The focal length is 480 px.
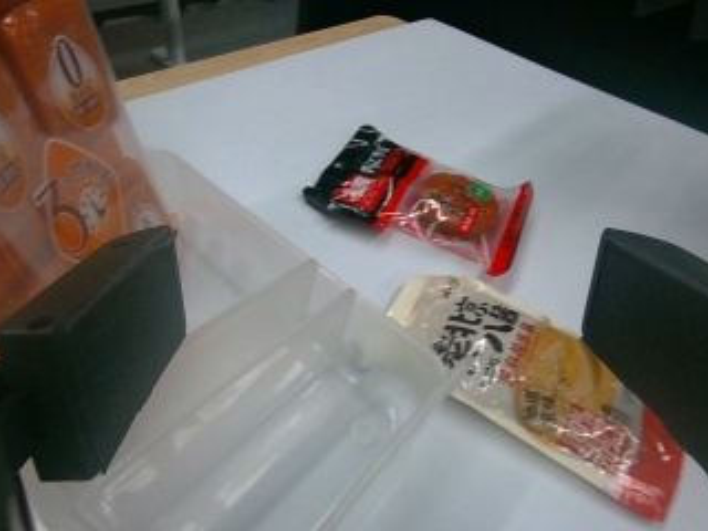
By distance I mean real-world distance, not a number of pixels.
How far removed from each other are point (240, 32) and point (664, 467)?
7.402ft

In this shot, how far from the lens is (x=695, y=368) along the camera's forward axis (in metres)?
0.072

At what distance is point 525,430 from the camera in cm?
23.7

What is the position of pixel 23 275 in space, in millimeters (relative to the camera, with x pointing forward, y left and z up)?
(159, 111, -3)

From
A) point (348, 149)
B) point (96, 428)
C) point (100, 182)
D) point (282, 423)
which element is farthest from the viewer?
point (348, 149)

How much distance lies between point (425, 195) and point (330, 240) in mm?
76

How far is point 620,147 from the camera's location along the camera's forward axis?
1.550 ft

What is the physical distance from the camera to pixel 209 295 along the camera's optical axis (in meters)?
0.278

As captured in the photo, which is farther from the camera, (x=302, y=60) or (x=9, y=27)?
(x=302, y=60)

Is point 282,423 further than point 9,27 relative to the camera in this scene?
Yes

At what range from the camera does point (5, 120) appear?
15.9 centimetres

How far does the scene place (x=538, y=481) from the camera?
22.8cm

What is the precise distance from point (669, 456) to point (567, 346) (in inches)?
2.71

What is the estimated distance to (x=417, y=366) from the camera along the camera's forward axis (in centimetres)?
21.8

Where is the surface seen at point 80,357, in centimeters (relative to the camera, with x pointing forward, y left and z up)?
(6.6, 3.8, -1.3)

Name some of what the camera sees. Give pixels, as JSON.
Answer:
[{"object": "clear tray", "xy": [271, 388]}]

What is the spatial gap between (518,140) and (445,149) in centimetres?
8.1

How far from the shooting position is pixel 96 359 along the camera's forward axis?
0.228 feet
